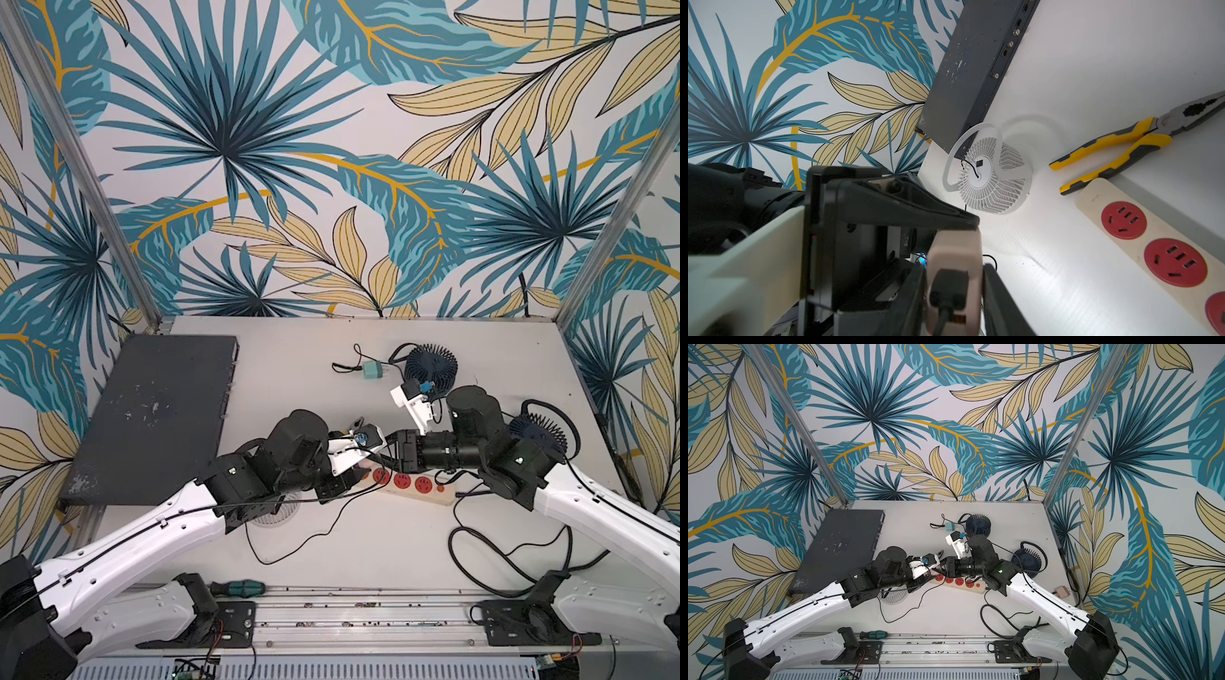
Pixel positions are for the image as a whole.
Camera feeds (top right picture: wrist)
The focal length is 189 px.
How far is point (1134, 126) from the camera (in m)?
0.22
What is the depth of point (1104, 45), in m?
0.29
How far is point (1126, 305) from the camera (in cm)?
20.4
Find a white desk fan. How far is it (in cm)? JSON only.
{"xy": [987, 174], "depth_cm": 32.1}
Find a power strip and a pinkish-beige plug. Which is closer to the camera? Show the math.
Power strip: pixel (1158, 233), depth ≈ 18.1 cm
Pinkish-beige plug: pixel (955, 252), depth ≈ 8.2 cm
Compare the depths: 8.2 < 18.1
Closer: pinkish-beige plug
